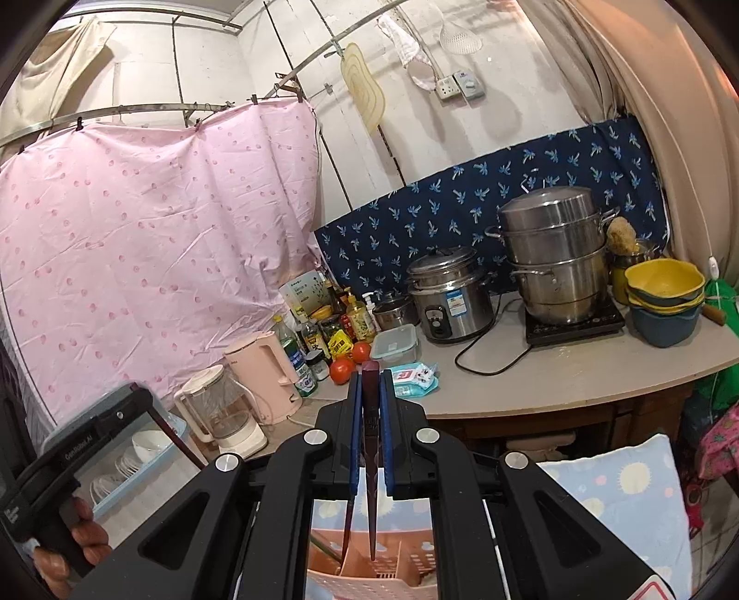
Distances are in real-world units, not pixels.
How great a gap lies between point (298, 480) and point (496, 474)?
0.177 feet

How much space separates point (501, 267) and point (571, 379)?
58.3 centimetres

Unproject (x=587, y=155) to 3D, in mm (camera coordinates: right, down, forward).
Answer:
(727, -520, 648)

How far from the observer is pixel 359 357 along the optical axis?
956mm

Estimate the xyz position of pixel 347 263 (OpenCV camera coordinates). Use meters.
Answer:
(-0.109, -0.214, 1.303)

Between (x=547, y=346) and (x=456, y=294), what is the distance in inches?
11.80

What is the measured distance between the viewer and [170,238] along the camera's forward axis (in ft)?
2.333

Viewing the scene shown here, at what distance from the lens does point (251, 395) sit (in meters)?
0.698

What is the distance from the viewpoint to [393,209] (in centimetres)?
107.0

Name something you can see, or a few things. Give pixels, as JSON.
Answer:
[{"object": "blue dotted tablecloth", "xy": [637, 498]}]

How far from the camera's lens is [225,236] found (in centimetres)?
91.4

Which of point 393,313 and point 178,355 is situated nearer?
point 178,355

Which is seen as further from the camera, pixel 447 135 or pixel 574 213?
pixel 447 135

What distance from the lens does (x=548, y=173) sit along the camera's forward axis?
74.5cm

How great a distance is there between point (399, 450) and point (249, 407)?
791mm

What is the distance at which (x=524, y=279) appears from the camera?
2.144 feet

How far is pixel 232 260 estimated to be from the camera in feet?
3.050

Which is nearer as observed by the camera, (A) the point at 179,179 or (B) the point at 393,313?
(A) the point at 179,179
